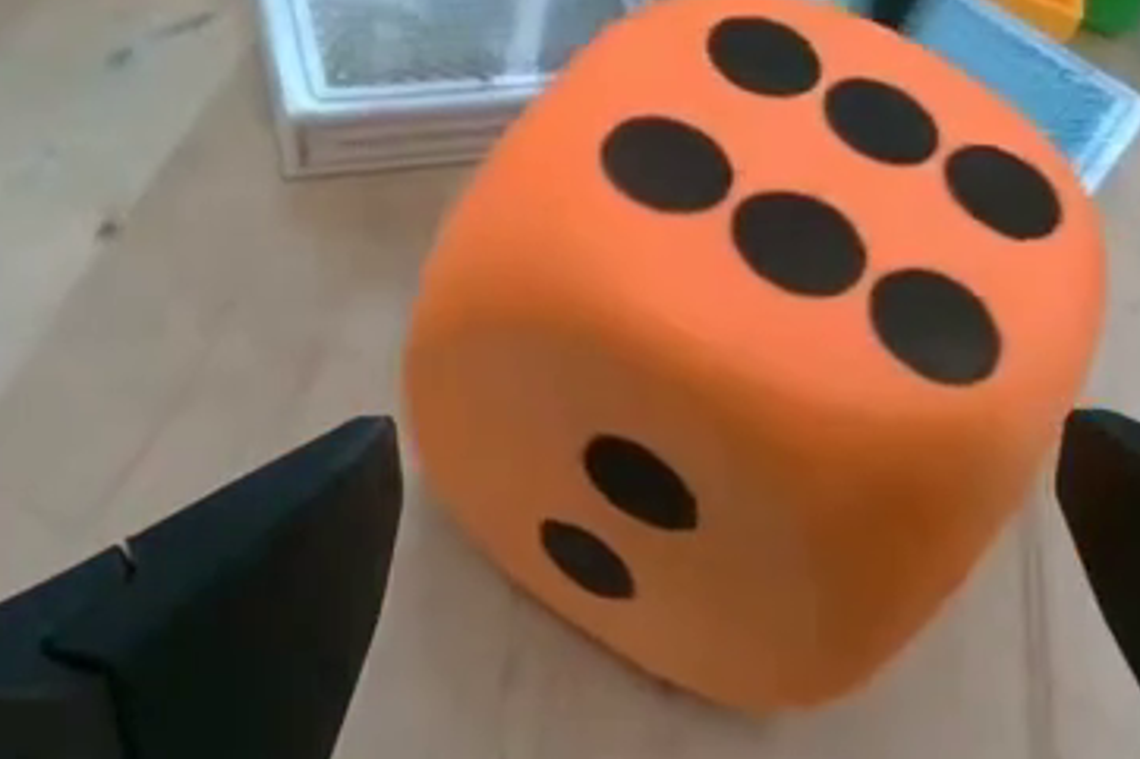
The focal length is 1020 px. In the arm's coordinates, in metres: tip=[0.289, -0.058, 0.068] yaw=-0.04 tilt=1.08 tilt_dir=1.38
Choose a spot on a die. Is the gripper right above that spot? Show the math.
Die: at (763, 335)
Spot straight below the gripper: (723, 448)
Gap right in the picture ≈ 0.002 m
Gap up in the picture ≈ 0.007 m
Picture right, in the arm's axes = (cos(yaw), sin(yaw)) = (cos(-0.04), sin(-0.04)) = (0.999, -0.040)
Picture up, in the arm's axes = (-sin(yaw), cos(yaw)) = (0.040, 0.999)
Move = gap right * picture right + gap up * picture up = 0.002 * (0.999, -0.040) + 0.007 * (0.040, 0.999) = (0.002, 0.007) m
Goal = tip + move = (0.289, -0.058) + (0.002, 0.007) = (0.291, -0.051) m
Length of the move = sqrt(0.002^2 + 0.007^2) = 0.007 m
Lined up (within 0.02 m)? 0.007 < 0.02, so yes
